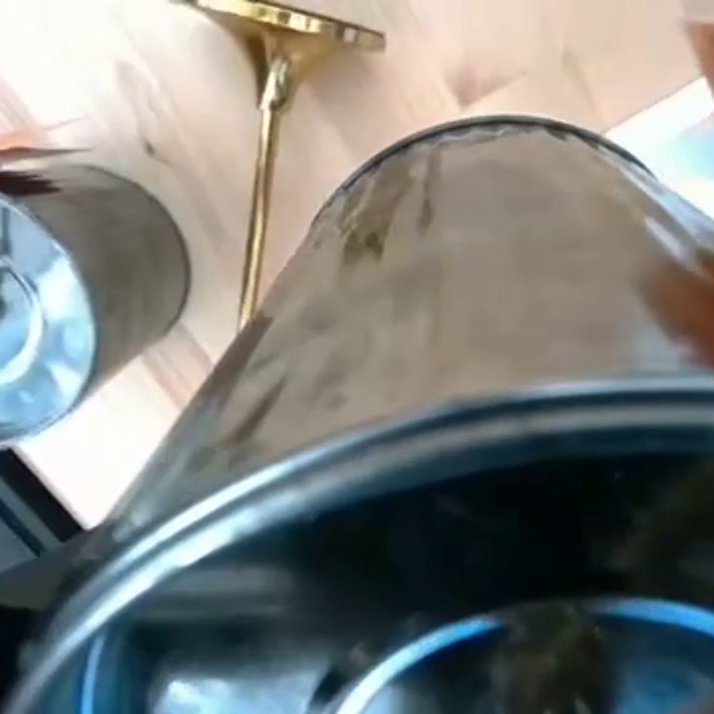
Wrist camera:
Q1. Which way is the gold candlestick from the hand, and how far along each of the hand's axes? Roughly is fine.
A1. Left: 58 millimetres, up: 77 millimetres, forward: 110 millimetres.

